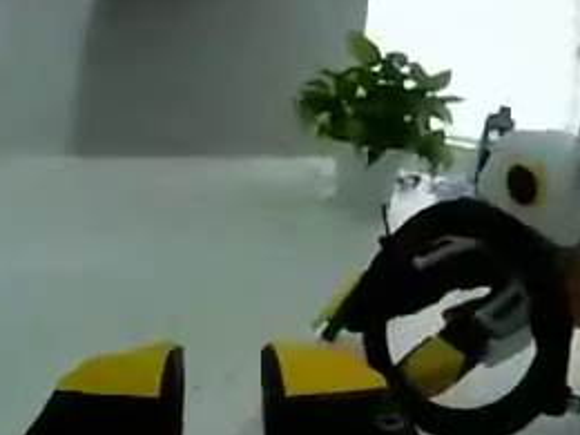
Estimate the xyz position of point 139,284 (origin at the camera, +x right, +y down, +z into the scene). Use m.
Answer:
(-0.138, 0.066, 0.426)

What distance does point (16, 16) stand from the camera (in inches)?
81.24

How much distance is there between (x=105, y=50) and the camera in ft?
10.29

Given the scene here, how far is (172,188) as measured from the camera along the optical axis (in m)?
0.89

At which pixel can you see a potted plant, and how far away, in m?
[380,112], 0.936 m

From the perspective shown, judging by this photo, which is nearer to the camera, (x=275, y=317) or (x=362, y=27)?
(x=275, y=317)

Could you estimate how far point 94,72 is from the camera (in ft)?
10.48

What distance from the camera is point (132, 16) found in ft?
9.84

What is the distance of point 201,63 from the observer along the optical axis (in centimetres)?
280.6

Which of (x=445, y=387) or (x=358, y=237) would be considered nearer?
(x=445, y=387)

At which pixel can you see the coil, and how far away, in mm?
(485,427), 166 mm

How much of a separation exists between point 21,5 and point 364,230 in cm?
233.0

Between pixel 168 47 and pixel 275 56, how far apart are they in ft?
2.63

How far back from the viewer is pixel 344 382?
9.8 centimetres

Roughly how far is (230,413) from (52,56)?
2641mm

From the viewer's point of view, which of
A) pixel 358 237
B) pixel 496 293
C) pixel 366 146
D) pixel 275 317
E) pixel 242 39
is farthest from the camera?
pixel 242 39

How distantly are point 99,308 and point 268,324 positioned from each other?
5.56 inches

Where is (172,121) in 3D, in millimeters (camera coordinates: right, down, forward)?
(-753, -612, 2938)

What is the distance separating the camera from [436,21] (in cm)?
226.0
